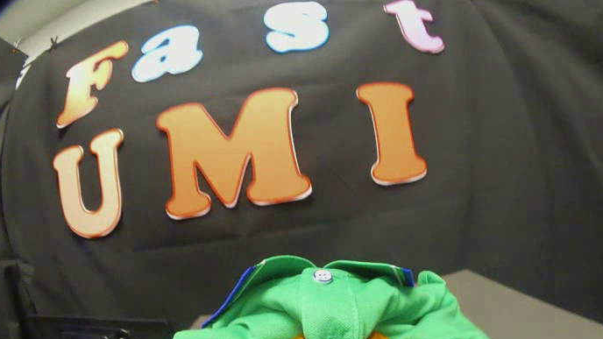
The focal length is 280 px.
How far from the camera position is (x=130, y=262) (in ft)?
2.130

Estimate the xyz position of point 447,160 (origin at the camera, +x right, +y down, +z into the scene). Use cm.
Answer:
(41.1, -3.9, 72.9)

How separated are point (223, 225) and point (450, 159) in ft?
2.151

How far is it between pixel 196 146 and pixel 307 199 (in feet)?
1.085

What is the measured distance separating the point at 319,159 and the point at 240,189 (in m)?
0.215

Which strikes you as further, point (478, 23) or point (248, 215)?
point (478, 23)

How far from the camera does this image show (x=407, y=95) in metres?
0.757

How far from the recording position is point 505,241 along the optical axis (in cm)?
68.9

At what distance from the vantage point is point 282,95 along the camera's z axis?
0.740 m

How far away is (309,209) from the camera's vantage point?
69.2cm

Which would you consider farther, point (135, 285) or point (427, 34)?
point (427, 34)

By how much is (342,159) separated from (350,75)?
28.7 centimetres

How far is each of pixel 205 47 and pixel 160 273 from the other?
0.760 meters

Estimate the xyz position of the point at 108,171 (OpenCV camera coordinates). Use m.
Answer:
(-0.577, -0.020, 0.691)

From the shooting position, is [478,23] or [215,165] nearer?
[215,165]

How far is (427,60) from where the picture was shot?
2.578 ft

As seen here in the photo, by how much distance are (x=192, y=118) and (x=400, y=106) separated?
0.575 m

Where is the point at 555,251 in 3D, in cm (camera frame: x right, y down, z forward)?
(92.7, 31.1, 67.4)

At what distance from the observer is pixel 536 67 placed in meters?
0.754

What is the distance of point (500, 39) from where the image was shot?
2.809 ft

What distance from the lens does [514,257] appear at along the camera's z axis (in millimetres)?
680
